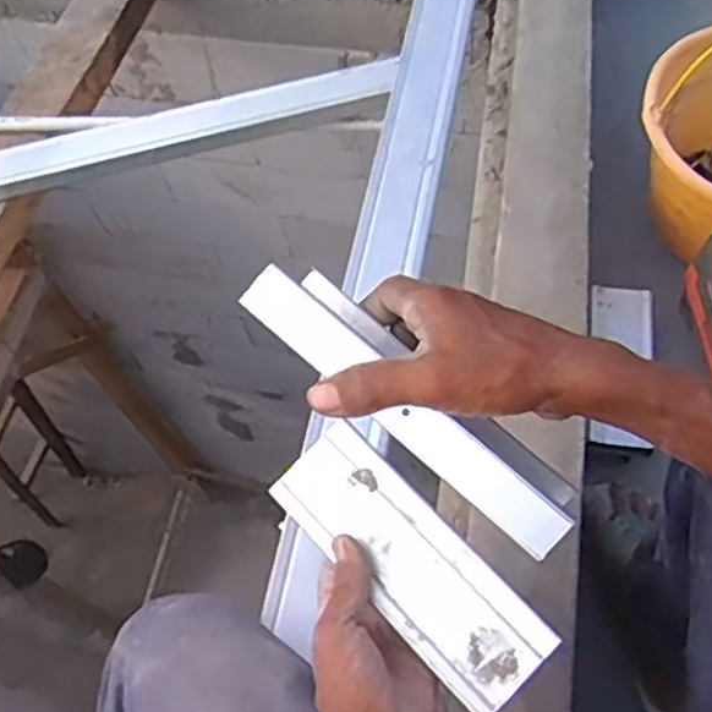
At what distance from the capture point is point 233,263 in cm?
257.2

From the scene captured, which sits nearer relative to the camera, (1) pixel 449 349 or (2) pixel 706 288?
(1) pixel 449 349

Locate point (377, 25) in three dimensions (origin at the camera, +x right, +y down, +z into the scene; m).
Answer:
(0.045, -0.667, 1.665)

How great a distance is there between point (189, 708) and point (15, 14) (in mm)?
1757

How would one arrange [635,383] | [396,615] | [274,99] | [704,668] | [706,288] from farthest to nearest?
[274,99] > [706,288] > [396,615] > [704,668] > [635,383]

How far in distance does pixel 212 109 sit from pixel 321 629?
37.47 inches

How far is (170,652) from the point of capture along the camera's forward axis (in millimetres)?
614

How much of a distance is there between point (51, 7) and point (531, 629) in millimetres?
1765

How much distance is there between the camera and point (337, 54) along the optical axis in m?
1.731

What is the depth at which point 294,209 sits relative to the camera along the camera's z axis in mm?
2219

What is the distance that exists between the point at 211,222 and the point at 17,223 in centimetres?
115.3

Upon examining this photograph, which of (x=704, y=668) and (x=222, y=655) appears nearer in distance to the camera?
(x=704, y=668)

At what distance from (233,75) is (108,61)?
397 millimetres

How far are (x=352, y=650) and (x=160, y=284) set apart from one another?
7.959 ft

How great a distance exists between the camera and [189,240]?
8.450 ft

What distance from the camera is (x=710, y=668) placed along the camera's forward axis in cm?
50.3

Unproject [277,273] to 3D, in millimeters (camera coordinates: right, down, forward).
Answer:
(-42, -46, 460)

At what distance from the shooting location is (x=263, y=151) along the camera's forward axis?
210.2 centimetres

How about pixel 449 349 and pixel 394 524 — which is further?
pixel 394 524

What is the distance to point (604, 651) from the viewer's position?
34.08 inches

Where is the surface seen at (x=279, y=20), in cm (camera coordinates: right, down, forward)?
(-15.4, -68.8, 170.7)

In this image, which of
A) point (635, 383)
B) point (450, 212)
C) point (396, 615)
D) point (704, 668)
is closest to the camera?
point (635, 383)

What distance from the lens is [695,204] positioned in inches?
37.92
